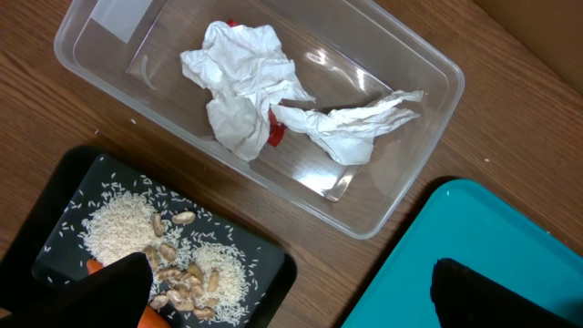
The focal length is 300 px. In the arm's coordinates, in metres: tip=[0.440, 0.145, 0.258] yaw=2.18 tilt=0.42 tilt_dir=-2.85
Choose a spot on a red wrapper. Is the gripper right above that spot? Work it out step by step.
Red wrapper: at (276, 134)
Spot straight below the gripper: (265, 191)
Offset right in the picture ≈ 0.014 m
Offset up in the picture ≈ 0.055 m
Picture right, in the arm's axes = (cos(yaw), sin(yaw)) = (cos(2.18), sin(2.18)) = (-0.572, 0.820)
Picture up, in the arm's axes = (-sin(yaw), cos(yaw)) = (-0.820, -0.572)
Move = offset right × picture right + offset up × picture up = 0.014 × (-0.572, 0.820) + 0.055 × (-0.820, -0.572) = (-0.053, -0.020) m
Target = tip + move = (0.440, 0.145) + (-0.053, -0.020) = (0.387, 0.125) m
Length of the move = √((-0.053)² + (-0.020)²) = 0.057 m
Lined up (within 0.02 m)? 0.057 ≥ 0.02, so no
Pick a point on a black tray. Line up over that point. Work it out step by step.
Black tray: at (50, 214)
Spot straight below the gripper: (265, 191)
Offset right in the picture ≈ -0.232 m
Offset up in the picture ≈ -0.034 m
Picture right, in the arm's axes = (cos(yaw), sin(yaw)) = (cos(2.18), sin(2.18)) = (-0.572, 0.820)
Picture up, in the arm's axes = (-sin(yaw), cos(yaw)) = (-0.820, -0.572)
Move = offset right × picture right + offset up × picture up = -0.232 × (-0.572, 0.820) + (-0.034) × (-0.820, -0.572) = (0.161, -0.171) m
Target = tip + move = (0.440, 0.145) + (0.161, -0.171) = (0.601, -0.026) m
Length of the move = √(0.161² + (-0.171)²) = 0.235 m
Already lined up (within 0.02 m)? 0.235 ≥ 0.02, so no
